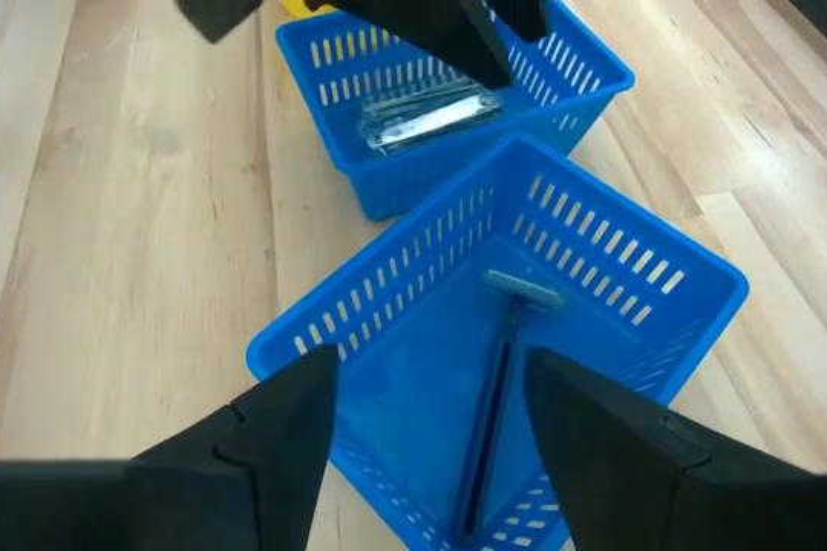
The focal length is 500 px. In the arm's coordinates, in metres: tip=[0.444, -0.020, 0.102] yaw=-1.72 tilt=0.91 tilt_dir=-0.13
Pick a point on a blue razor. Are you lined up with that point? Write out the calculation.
Blue razor: pixel (498, 381)
Spot straight below the gripper: (427, 462)
Offset right in the picture ≈ 0.032 m
Offset up in the picture ≈ 0.032 m
Picture right, in the arm's axes = (cos(yaw), sin(yaw)) = (cos(-1.72), sin(-1.72)) = (-0.149, -0.989)
Picture up, in the arm's axes = (-sin(yaw), cos(yaw)) = (0.989, -0.149)
Move = offset right × picture right + offset up × picture up = 0.032 × (-0.149, -0.989) + 0.032 × (0.989, -0.149) = (0.027, -0.036) m
Goal = tip + move = (0.444, -0.020) + (0.027, -0.036) = (0.471, -0.056) m
Length of the move = √(0.027² + (-0.036)²) = 0.045 m
Lined up (within 0.02 m)? 0.045 ≥ 0.02, so no
